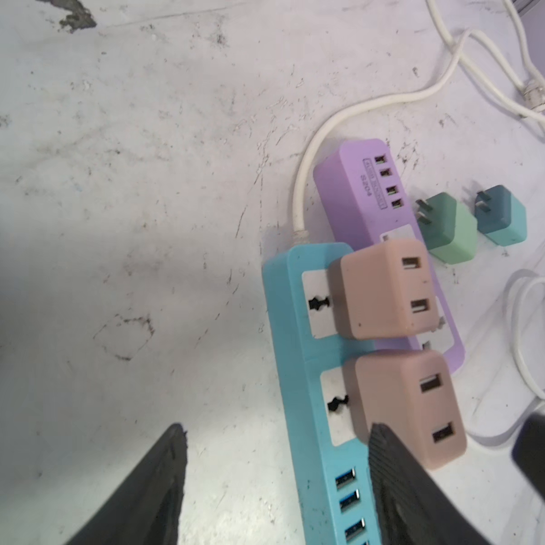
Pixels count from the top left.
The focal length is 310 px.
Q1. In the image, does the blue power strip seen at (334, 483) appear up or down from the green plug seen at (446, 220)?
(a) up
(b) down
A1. (b) down

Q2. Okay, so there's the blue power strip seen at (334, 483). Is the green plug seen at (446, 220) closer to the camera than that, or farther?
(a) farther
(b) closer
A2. (a) farther

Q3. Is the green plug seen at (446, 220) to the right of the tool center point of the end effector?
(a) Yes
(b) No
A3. (a) Yes

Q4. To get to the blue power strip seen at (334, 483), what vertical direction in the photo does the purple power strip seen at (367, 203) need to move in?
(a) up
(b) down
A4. (b) down

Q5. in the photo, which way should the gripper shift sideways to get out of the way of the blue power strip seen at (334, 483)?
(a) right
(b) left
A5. (b) left

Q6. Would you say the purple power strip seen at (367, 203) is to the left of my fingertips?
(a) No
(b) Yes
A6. (a) No

